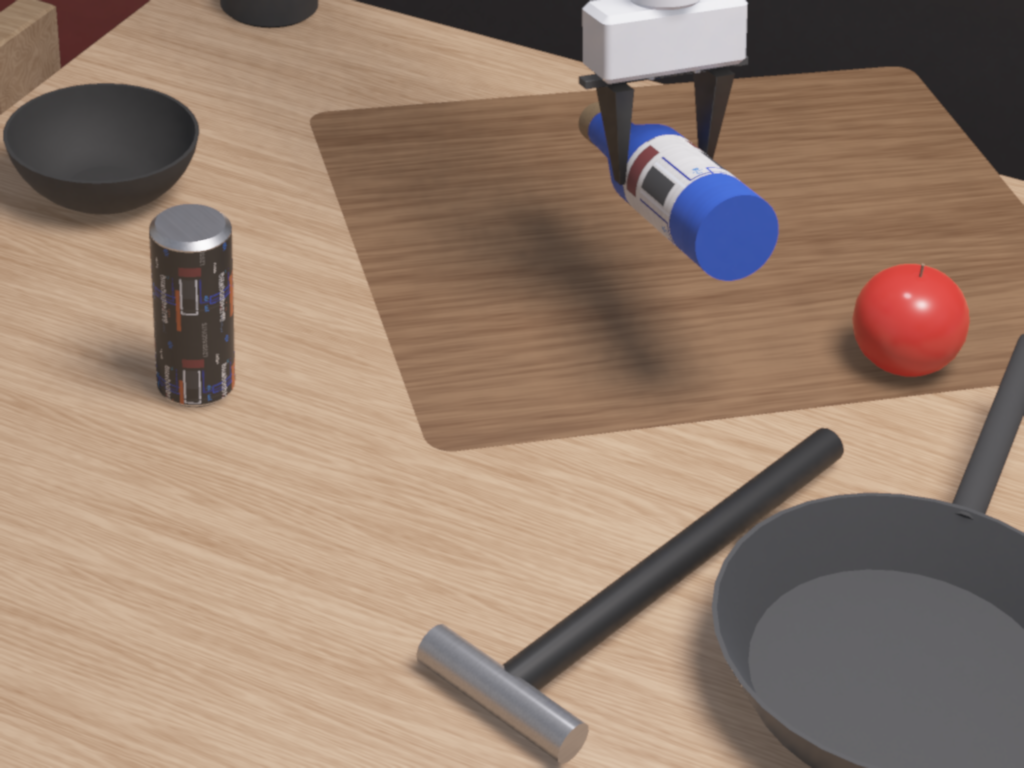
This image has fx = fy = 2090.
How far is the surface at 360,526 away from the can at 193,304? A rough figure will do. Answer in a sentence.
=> The distance from the surface at 360,526 to the can at 193,304 is 0.2 metres.
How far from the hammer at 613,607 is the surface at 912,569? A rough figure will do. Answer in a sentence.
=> Between the surface at 912,569 and the hammer at 613,607, the distance is 0.2 metres.
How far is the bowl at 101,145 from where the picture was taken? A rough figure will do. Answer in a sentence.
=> The depth of the bowl at 101,145 is 1.6 metres.
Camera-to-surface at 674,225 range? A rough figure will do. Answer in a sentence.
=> From where the picture was taken, the surface at 674,225 is about 1.4 metres away.
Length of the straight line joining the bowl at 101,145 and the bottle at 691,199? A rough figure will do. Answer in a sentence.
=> The distance separating the bowl at 101,145 and the bottle at 691,199 is roughly 0.5 metres.
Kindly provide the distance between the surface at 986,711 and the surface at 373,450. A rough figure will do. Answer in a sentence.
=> The distance of the surface at 986,711 from the surface at 373,450 is about 0.4 metres.
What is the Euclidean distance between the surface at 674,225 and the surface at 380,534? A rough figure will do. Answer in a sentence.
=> The segment joining the surface at 674,225 and the surface at 380,534 has a length of 0.3 metres.
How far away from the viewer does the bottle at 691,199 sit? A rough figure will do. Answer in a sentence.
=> Along the camera's viewing axis, the bottle at 691,199 is 1.4 metres out.
